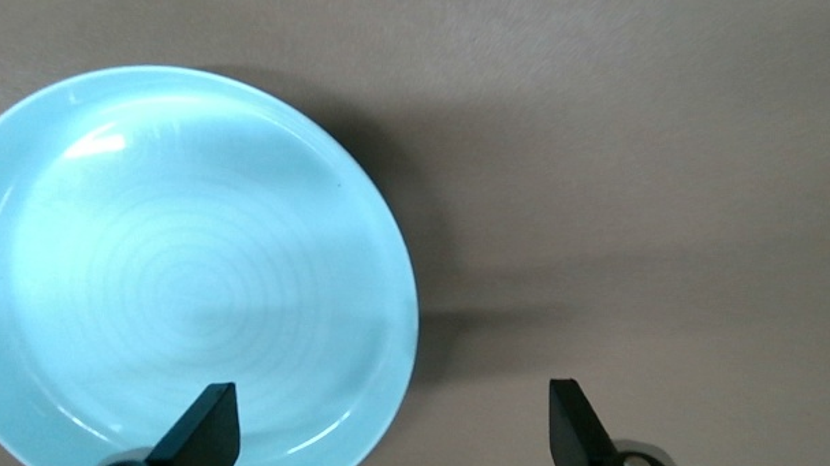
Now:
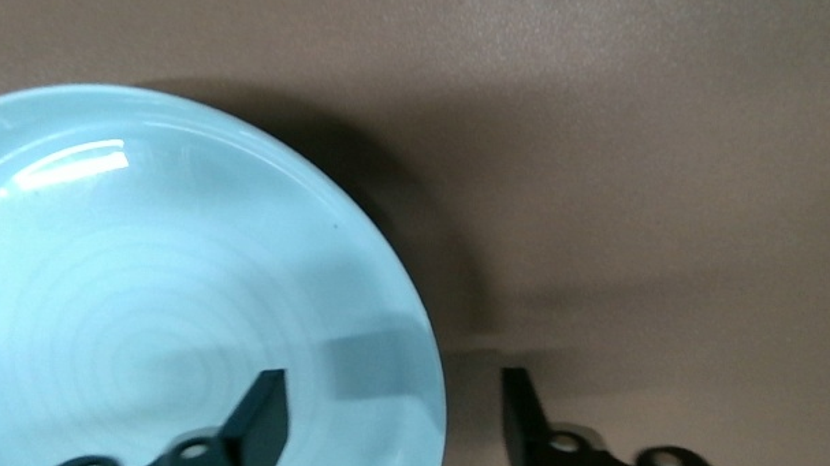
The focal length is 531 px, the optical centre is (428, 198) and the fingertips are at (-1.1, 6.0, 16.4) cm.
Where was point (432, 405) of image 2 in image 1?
[405, 358]
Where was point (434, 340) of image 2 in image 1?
[416, 305]
